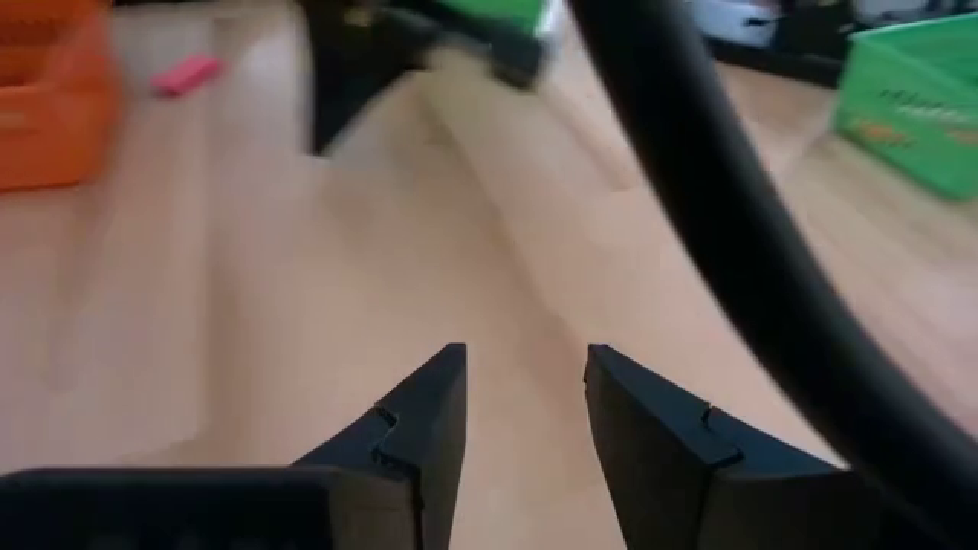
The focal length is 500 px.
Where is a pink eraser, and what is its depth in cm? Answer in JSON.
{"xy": [199, 67], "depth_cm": 33.8}
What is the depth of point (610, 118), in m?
0.329
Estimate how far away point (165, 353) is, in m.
0.192
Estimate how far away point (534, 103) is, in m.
0.337
